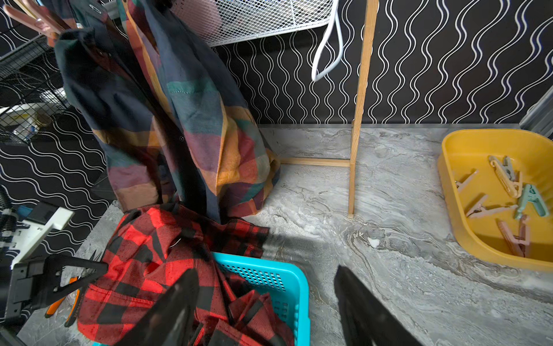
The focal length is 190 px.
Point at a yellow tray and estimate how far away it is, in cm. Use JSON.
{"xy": [467, 240], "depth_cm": 32.3}
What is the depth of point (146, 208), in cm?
38.6
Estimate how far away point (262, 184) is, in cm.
34.6
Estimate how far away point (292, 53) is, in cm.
50.7
